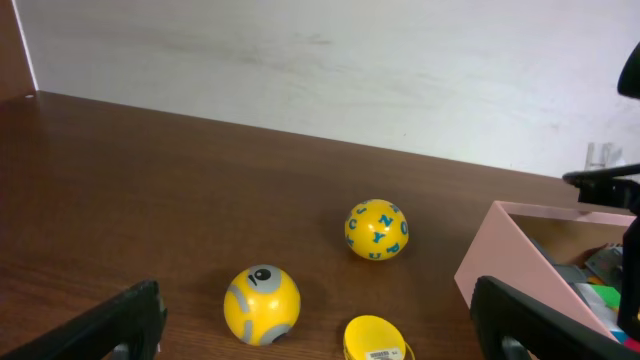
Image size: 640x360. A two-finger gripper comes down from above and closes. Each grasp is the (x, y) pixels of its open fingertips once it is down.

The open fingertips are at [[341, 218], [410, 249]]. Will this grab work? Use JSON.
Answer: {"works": true}

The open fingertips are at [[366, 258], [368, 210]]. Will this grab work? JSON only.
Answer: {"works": true}

